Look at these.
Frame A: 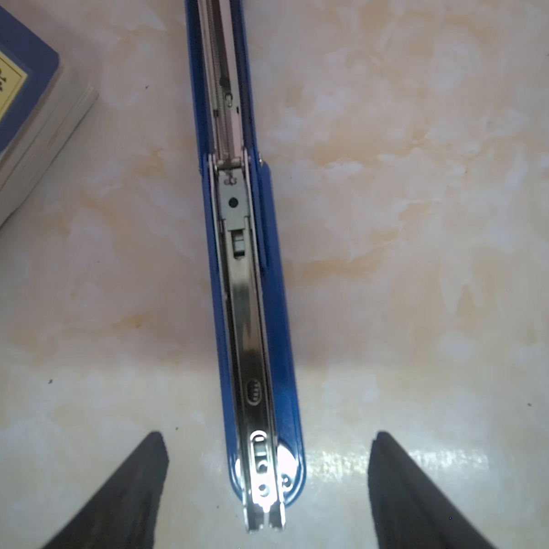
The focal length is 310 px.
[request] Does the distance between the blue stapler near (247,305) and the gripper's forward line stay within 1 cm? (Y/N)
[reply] N
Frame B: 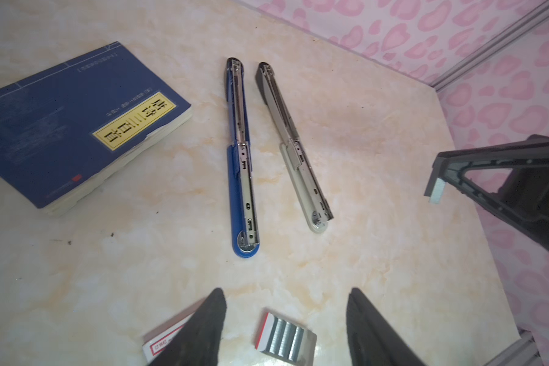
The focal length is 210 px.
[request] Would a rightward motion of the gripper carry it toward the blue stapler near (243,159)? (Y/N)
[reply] N
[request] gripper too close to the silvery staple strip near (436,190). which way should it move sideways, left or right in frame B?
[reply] Left
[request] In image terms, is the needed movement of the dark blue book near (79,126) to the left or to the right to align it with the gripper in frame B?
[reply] Right
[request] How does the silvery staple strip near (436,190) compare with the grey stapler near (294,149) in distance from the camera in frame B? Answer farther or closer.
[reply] Closer
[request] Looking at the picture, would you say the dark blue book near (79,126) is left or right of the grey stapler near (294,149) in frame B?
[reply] Left
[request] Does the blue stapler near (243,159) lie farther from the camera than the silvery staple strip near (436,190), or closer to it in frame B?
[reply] Farther
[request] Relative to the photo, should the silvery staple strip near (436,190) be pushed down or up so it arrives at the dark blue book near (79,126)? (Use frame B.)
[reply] Up
